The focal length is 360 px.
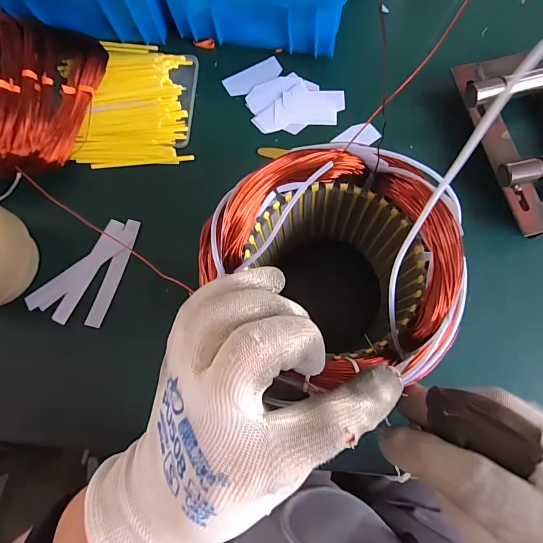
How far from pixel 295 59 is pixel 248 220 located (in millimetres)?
313

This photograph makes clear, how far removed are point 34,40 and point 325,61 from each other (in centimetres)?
30.9

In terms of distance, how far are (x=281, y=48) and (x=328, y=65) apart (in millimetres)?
58

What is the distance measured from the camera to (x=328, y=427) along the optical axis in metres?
0.14

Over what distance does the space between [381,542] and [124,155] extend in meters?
0.51

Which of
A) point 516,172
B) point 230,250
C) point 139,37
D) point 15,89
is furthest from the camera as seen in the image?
point 139,37

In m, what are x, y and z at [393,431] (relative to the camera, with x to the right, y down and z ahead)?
(0.060, 0.077, 0.175)

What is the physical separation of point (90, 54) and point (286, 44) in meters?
0.22

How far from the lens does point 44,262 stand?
15.47 inches

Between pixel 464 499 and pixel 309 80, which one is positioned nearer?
pixel 464 499

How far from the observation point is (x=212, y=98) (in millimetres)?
409

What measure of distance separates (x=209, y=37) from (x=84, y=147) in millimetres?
193

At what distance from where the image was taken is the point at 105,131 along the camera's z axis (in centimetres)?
38.9

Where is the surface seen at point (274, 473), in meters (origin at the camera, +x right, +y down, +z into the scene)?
(0.002, 0.073, 0.135)

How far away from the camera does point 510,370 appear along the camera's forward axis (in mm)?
339

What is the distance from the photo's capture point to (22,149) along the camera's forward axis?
37.2 cm

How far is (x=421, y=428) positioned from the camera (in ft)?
0.56

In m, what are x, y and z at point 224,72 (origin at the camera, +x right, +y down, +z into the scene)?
(-0.054, -0.237, 0.418)

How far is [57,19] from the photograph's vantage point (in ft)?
1.36

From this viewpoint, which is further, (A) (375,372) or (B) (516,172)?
(B) (516,172)

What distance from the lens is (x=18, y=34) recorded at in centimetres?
37.5

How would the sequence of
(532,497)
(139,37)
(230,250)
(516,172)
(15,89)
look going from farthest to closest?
1. (139,37)
2. (15,89)
3. (516,172)
4. (230,250)
5. (532,497)

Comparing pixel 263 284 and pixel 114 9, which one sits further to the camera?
pixel 114 9
